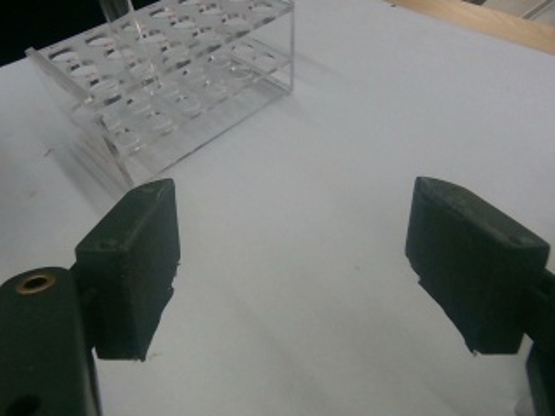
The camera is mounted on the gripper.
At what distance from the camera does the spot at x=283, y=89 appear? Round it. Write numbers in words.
thirty-one centimetres
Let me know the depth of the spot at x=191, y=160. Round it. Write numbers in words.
twenty-six centimetres
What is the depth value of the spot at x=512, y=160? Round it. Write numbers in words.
twenty-five centimetres
